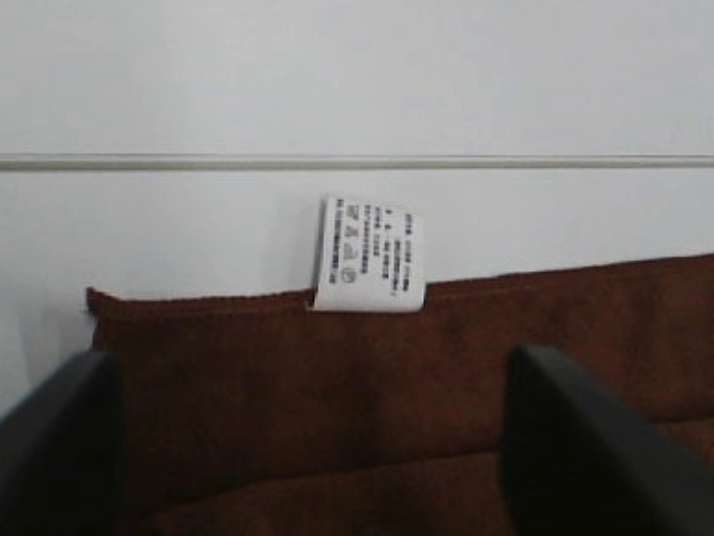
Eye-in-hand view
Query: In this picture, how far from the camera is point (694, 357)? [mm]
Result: approximately 268 mm
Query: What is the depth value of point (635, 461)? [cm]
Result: approximately 9.2 cm
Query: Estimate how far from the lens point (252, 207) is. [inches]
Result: approximately 9.4 in
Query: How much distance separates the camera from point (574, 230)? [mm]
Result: approximately 274 mm
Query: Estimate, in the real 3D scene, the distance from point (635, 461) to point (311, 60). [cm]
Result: approximately 19.5 cm
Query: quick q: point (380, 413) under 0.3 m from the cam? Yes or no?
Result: yes
